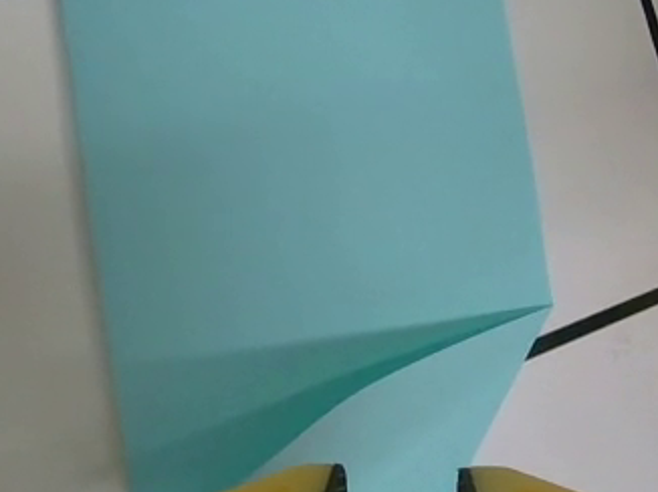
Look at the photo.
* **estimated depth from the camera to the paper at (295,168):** 167 millimetres
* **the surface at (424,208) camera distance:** 176 millimetres
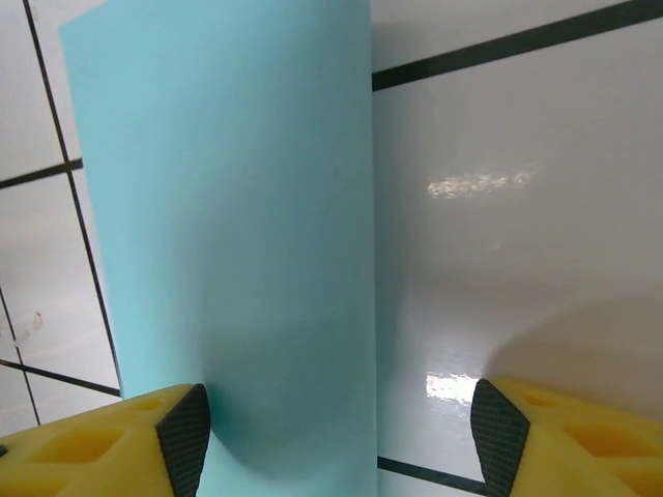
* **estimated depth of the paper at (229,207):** 91 millimetres
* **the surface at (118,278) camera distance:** 113 millimetres
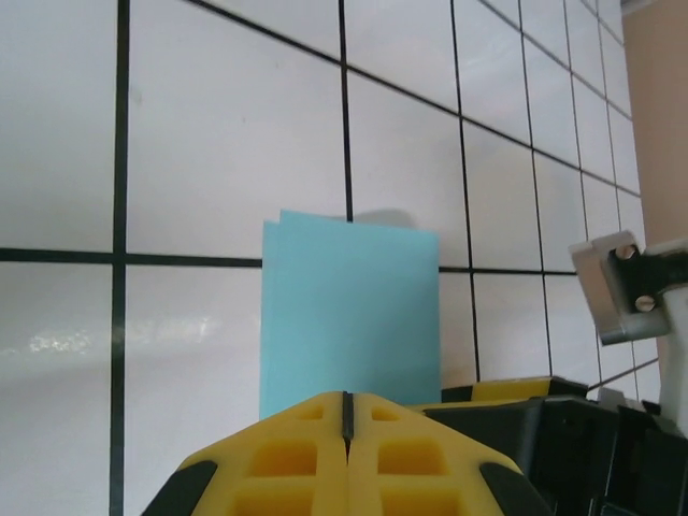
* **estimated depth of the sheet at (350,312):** 197 millimetres
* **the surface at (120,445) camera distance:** 130 millimetres
